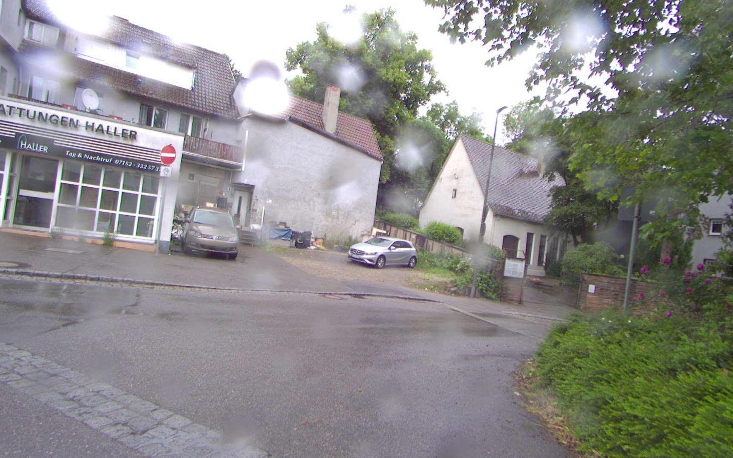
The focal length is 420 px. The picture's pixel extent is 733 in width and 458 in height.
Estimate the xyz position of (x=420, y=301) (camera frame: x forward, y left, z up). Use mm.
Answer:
(14135, -1845, -2363)

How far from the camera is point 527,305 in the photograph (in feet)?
64.0

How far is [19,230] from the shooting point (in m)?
12.7

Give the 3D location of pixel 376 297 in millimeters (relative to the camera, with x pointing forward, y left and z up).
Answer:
(13288, -316, -2078)

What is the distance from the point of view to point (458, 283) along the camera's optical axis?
60.0 feet

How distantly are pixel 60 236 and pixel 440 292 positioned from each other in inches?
522

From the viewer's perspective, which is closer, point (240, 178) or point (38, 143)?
point (38, 143)

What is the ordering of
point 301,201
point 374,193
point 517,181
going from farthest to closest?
point 517,181 > point 374,193 > point 301,201

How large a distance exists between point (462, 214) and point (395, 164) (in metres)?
20.5

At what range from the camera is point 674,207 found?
587 cm

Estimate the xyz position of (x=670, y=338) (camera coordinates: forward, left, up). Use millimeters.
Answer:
(4341, -3187, -1105)

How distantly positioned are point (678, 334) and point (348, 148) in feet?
81.0

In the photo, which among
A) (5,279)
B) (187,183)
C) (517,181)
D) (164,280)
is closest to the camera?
(5,279)

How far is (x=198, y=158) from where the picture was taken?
2348cm

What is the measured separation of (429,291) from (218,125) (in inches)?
626

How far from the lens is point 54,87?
21.0m

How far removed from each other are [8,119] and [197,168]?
12057 mm

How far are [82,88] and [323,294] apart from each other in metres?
18.3

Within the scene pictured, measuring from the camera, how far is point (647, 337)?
178 inches

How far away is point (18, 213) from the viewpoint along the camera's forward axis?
14.2 m

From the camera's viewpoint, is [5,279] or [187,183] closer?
[5,279]

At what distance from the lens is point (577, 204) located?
27746 mm

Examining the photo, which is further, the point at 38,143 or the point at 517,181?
the point at 517,181
